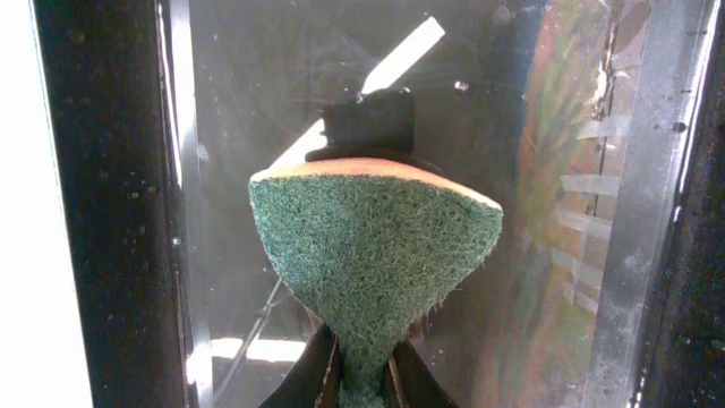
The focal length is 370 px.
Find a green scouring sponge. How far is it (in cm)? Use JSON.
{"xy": [374, 266], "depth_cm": 7.9}
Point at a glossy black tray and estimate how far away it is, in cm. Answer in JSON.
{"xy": [103, 204], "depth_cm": 10.3}
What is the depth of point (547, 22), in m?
0.114
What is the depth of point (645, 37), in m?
0.114
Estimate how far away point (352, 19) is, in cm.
11.4
